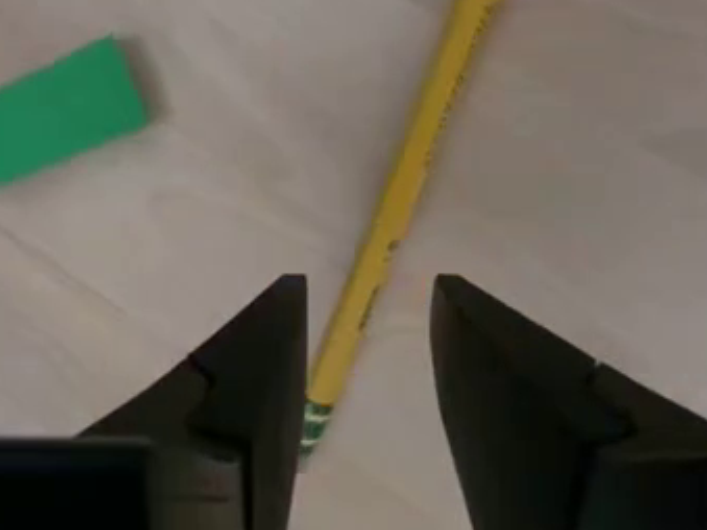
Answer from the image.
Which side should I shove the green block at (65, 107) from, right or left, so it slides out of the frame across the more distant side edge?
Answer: left
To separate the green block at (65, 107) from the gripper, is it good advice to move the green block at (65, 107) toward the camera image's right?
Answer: no
